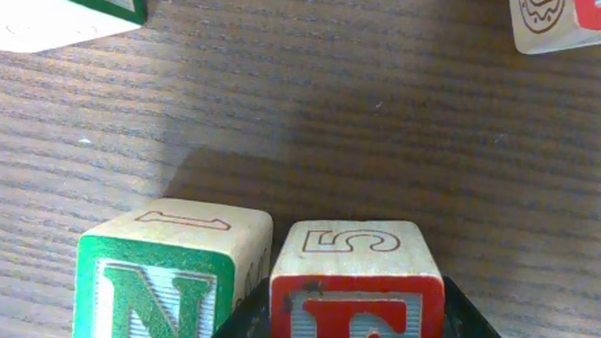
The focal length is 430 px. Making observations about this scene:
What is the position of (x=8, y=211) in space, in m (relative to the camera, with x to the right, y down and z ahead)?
(-0.075, 0.011, 0.118)

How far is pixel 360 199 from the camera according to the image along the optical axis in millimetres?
102

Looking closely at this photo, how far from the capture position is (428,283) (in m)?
0.073

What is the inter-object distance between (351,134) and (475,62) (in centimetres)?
3.3

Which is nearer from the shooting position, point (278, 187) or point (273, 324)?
point (273, 324)

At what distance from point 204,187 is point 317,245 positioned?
3.6 centimetres

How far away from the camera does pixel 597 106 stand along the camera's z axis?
0.293ft

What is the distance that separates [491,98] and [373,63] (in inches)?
1.12

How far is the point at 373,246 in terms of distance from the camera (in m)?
0.085

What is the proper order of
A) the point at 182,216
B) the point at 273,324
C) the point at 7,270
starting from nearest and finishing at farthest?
the point at 273,324
the point at 182,216
the point at 7,270

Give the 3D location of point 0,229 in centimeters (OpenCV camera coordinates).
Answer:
(-7.7, 1.6, 11.9)

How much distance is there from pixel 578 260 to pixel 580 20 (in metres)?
0.061

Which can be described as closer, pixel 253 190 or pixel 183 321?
pixel 183 321

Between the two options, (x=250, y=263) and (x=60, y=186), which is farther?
(x=60, y=186)

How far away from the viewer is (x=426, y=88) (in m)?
0.095

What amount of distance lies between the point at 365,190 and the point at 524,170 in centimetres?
3.7

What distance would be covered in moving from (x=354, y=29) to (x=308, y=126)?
25 mm

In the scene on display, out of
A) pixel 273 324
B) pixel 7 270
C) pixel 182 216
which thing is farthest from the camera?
pixel 7 270

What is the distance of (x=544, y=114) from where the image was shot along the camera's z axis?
0.092m

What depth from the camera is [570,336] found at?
0.321ft

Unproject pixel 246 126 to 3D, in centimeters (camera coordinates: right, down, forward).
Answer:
(-1.3, -1.0, 10.4)

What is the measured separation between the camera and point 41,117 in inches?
4.43

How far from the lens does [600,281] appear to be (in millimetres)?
95
